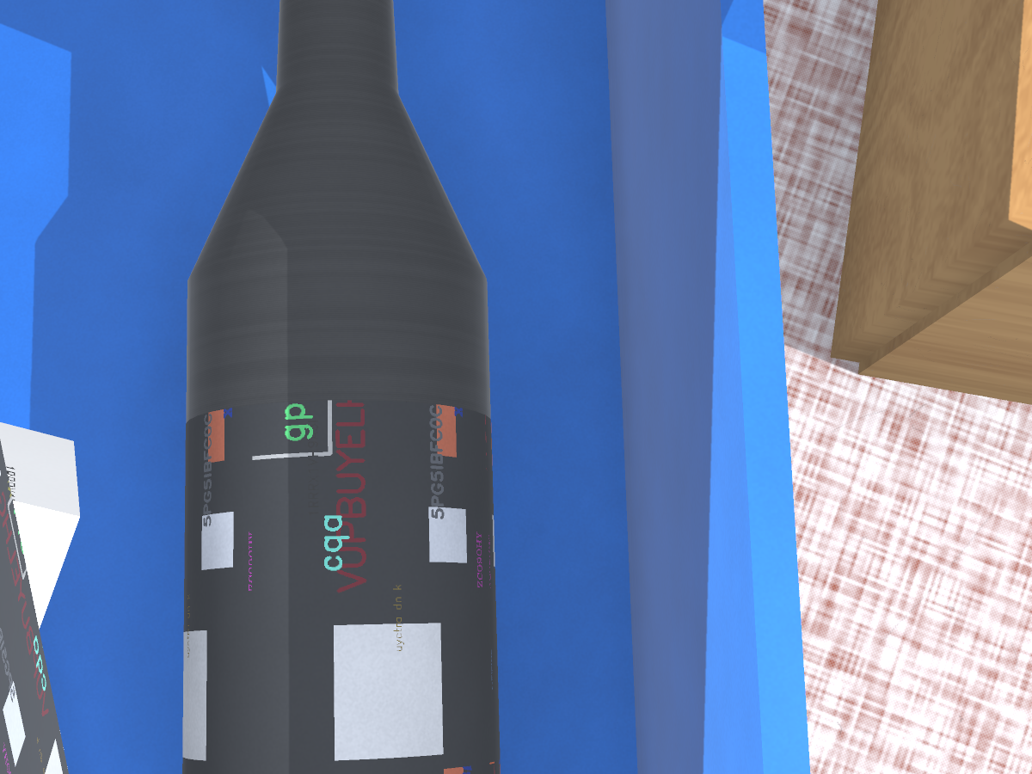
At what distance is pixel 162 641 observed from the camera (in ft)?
1.325

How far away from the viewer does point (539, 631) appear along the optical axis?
0.409 metres

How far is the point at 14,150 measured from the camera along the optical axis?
0.426 meters

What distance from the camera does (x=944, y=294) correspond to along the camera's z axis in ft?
1.146

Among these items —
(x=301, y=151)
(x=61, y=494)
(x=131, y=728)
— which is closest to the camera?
(x=61, y=494)

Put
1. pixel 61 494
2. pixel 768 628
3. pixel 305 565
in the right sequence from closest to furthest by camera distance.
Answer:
pixel 768 628 → pixel 61 494 → pixel 305 565

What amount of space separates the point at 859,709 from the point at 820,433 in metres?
0.077

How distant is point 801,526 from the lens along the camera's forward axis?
0.420 metres

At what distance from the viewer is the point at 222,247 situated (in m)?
0.359

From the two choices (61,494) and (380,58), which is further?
(380,58)

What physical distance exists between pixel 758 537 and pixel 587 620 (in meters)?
0.168

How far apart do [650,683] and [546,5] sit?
0.653 ft

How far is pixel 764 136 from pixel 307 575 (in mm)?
144

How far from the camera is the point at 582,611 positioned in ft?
1.346

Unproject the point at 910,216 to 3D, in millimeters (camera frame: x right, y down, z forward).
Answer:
(97, -42, 368)

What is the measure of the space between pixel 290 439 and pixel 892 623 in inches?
7.15

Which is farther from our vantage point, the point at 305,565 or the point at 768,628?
the point at 305,565

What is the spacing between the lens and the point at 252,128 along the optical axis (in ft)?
1.411

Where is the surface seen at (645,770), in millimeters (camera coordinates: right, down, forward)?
(33, 99, 387)

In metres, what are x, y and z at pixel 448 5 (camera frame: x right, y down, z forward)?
(-0.020, -0.112, 0.439)

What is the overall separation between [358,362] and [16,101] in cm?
15.6

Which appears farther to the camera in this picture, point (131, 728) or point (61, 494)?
point (131, 728)

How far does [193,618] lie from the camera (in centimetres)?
35.0
